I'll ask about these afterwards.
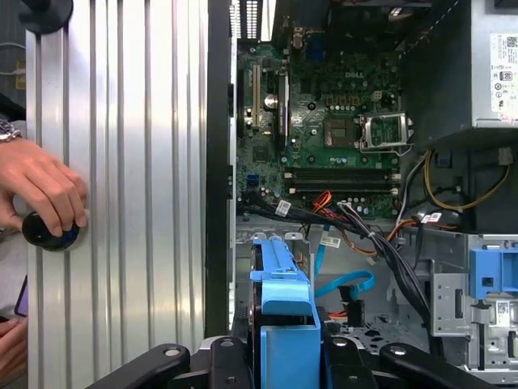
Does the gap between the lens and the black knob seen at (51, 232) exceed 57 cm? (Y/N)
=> N
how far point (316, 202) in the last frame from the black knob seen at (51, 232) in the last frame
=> ~33.7 cm
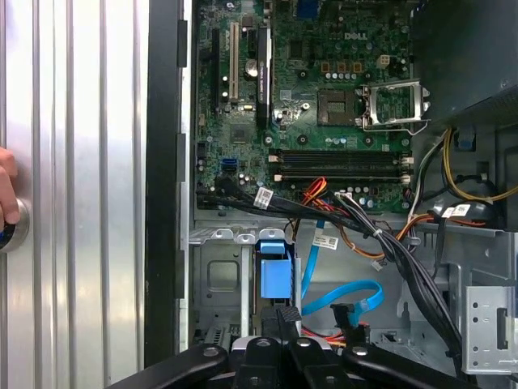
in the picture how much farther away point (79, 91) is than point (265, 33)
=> ~8.2 cm
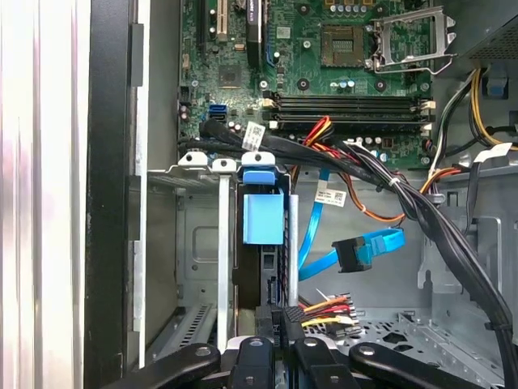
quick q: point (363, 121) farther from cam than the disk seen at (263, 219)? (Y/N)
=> Y
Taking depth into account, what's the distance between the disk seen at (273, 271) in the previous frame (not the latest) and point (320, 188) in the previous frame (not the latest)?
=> ~10.8 cm
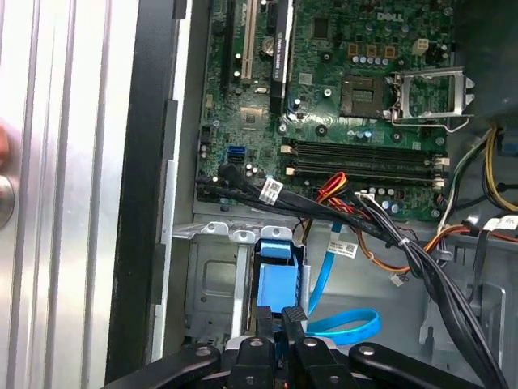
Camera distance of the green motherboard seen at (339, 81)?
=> ~32.2 cm
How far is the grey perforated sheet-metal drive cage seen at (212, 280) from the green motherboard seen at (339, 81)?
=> ~24.0 cm
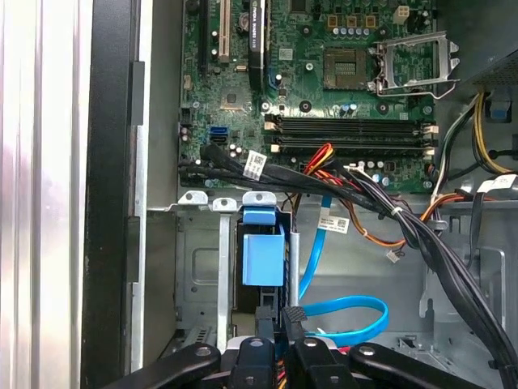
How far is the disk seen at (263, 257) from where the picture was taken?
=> ~16.6 cm
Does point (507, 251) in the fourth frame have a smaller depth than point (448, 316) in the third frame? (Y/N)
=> Y
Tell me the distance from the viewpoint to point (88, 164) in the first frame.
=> ~46.4 cm
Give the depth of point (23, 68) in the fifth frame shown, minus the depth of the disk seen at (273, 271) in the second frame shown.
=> 10.6 cm
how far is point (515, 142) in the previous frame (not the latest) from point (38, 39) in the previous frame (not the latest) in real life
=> ~51.6 cm
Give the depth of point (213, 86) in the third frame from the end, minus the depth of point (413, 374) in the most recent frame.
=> 21.6 cm
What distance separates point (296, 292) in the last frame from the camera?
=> ~17.6 cm
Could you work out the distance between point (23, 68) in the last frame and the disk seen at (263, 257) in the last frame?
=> ~33.8 cm
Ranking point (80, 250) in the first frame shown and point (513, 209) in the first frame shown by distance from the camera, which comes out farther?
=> point (80, 250) in the first frame shown
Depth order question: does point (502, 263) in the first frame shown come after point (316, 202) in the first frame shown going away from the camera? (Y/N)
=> N
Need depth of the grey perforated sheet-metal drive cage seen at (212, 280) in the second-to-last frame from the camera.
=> ~33.3 cm
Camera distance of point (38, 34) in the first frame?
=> ~47.1 cm
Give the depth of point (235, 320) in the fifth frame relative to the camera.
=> ~17.0 cm
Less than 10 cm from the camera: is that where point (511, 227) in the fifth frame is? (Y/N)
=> N
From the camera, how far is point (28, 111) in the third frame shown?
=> ~32.9 cm
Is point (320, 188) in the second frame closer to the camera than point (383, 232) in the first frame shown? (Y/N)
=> Y
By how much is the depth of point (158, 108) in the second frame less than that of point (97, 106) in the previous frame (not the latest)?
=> 13.9 cm
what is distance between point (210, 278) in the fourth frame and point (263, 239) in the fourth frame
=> ~17.1 cm
